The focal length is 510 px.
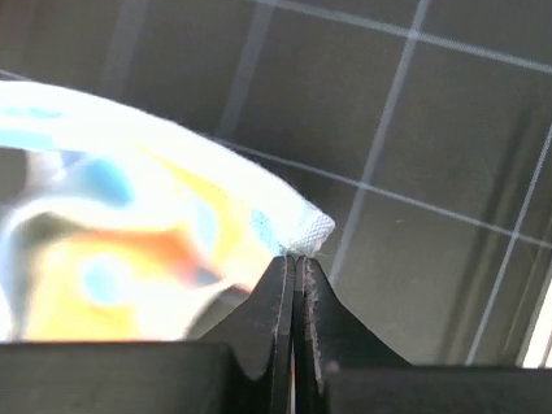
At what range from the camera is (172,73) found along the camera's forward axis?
39.1cm

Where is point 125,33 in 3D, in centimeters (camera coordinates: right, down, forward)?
(-11.7, -13.6, 40.2)

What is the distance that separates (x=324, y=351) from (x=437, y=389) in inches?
1.95

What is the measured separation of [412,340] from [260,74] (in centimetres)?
21.6

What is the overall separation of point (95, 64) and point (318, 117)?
0.187 m

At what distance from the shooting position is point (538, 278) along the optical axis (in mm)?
317

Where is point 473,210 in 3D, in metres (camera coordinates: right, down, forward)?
(0.131, 0.003, 0.329)

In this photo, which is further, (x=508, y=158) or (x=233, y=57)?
(x=233, y=57)

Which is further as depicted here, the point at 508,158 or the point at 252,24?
the point at 252,24

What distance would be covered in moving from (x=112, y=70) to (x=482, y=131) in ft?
0.922

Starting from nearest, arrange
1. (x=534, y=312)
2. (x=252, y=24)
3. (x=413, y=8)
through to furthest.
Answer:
(x=534, y=312) < (x=413, y=8) < (x=252, y=24)

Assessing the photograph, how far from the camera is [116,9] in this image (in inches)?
15.94

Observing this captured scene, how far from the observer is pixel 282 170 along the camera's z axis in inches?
14.39

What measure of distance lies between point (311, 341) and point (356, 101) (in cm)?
28.7

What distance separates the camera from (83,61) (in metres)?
0.412

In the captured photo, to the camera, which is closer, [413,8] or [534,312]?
[534,312]

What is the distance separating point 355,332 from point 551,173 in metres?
0.282

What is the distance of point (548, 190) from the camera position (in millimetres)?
316

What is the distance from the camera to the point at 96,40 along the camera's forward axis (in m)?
0.409

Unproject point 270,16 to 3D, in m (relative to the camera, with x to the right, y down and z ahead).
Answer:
(-0.003, -0.138, 0.369)

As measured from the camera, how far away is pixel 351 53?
0.353 meters

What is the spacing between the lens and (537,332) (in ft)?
1.013

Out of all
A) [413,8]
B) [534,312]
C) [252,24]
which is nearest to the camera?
[534,312]
